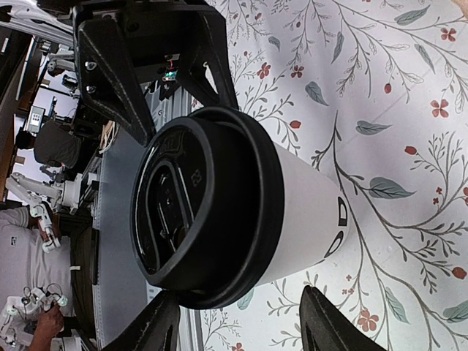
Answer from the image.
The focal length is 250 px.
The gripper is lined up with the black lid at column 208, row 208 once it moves 0.9 cm left and 4.8 cm up.
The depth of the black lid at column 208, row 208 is 7.0 cm.
